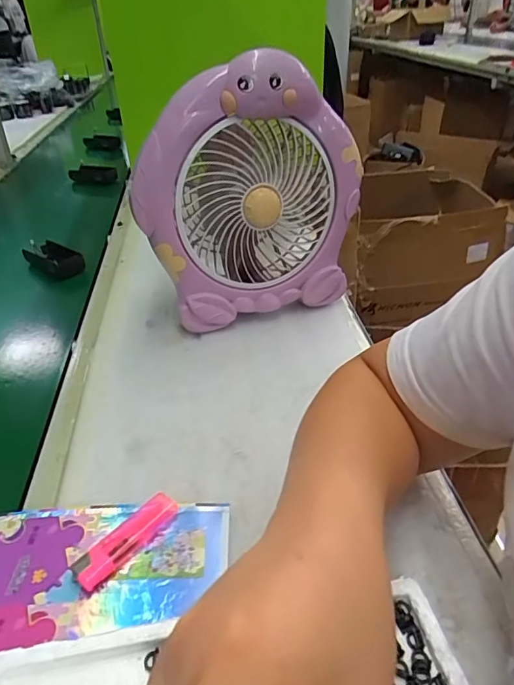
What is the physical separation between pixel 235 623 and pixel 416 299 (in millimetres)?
1370

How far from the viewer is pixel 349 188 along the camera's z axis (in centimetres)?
56.1

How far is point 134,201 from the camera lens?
47.6 centimetres

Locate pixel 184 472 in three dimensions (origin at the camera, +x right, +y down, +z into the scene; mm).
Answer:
(-60, 106, 396)

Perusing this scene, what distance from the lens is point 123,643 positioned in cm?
26.9

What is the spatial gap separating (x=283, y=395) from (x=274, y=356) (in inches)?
2.81

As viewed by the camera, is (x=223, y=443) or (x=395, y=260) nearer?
(x=223, y=443)

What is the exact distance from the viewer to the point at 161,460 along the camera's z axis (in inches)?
16.07

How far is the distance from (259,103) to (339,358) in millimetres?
268

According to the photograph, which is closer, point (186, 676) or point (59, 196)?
point (186, 676)

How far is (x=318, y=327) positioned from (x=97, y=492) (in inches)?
12.39

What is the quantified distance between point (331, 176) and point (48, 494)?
1.417ft

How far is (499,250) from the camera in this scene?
1.393 m

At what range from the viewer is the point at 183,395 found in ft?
1.563

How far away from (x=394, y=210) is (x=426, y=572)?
1.539 metres

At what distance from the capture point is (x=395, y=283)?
1379 mm

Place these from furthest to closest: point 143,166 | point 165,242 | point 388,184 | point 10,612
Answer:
point 388,184
point 165,242
point 143,166
point 10,612

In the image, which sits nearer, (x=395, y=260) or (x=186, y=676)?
(x=186, y=676)

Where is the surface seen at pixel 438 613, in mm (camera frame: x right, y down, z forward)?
(113, 169, 304)

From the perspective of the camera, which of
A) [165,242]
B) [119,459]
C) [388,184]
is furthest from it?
[388,184]

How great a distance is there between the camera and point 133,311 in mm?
607

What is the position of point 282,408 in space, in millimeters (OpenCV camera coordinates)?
(24, 62, 459)

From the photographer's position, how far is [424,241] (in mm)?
1326
